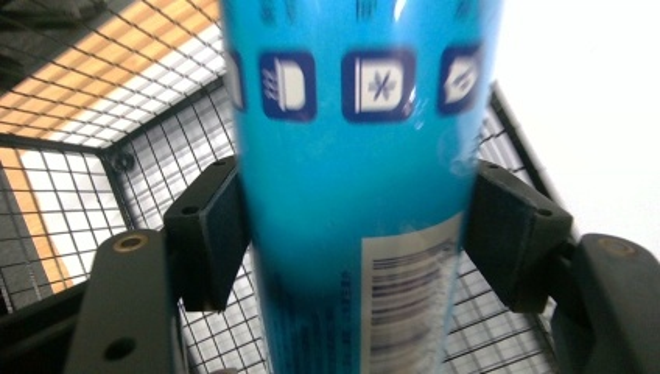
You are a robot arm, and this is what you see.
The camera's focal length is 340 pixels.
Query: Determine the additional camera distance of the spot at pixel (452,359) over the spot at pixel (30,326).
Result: 4.9 in
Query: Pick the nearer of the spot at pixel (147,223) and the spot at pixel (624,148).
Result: the spot at pixel (624,148)
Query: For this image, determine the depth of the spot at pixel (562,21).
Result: 6.8 in
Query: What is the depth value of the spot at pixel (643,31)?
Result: 6.6 in
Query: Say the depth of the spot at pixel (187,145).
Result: 8.5 in
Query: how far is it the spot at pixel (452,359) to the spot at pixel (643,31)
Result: 7.7 in
